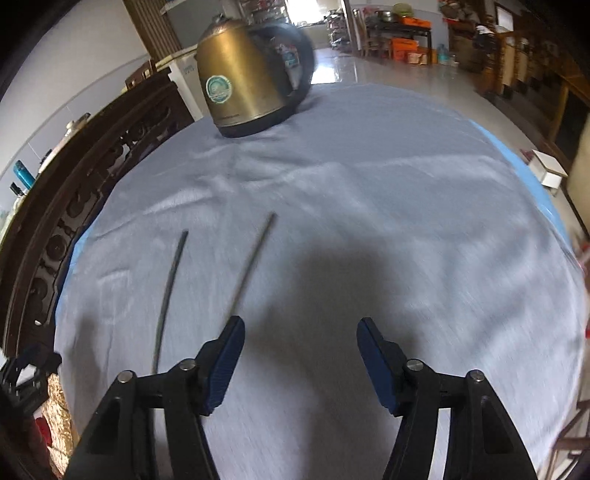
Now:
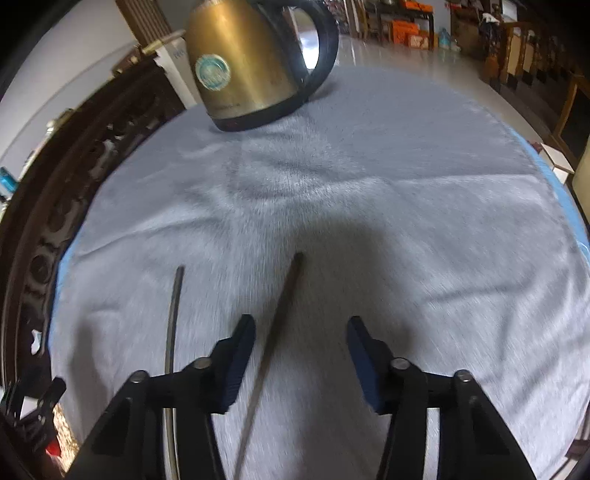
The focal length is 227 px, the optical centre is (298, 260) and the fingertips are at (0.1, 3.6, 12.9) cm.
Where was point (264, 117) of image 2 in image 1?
[259, 125]
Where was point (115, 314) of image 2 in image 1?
[125, 272]
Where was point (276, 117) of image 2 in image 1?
[269, 125]
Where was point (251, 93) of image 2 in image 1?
[248, 105]
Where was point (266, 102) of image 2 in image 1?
[260, 113]
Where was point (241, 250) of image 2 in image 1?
[233, 215]
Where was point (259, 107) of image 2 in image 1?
[254, 117]
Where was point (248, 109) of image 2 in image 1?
[246, 119]
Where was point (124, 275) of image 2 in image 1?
[134, 245]
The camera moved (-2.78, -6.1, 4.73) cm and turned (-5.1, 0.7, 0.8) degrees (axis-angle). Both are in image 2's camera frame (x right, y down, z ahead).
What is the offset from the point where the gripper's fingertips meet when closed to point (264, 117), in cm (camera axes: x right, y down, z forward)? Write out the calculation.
Same point in image 1: (259, 125)
Lens distortion: too large to triangulate
Depth by eye ~ 25.1 cm
Right of the camera ~ -4.5 cm
Down from the camera ~ -18.6 cm
Offset = (right, down, depth) - fingertips = (-4.5, -18.6, 25.1) - (0.1, 3.6, 12.9) = (-4.6, -22.2, 12.2) cm
Between the fingers? no
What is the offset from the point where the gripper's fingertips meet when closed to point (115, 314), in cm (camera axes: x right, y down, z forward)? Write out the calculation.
Same point in image 1: (125, 272)
Lens distortion: too large to triangulate
Depth by eye ~ 19.1 cm
Right of the camera ~ -20.9 cm
Down from the camera ~ 6.2 cm
Offset = (right, down, depth) - fingertips = (-20.9, 6.2, 19.1) - (0.1, 3.6, 12.9) = (-21.0, 2.6, 6.2) cm
Between the fingers? no
